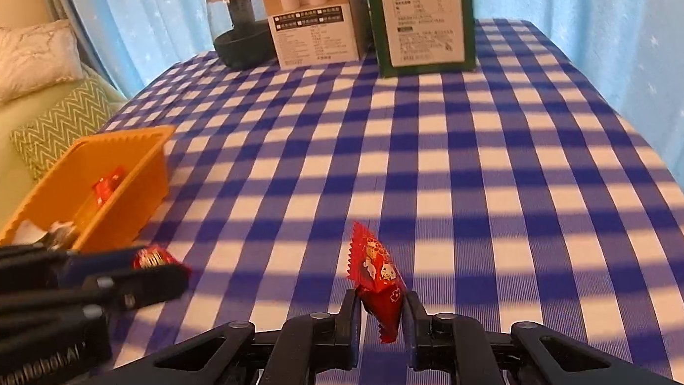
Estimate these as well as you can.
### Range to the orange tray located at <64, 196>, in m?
0.34

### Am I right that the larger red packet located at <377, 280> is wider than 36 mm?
nope

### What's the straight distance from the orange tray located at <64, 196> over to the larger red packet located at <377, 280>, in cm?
46

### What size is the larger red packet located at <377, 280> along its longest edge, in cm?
4

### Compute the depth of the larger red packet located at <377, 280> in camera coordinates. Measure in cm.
13

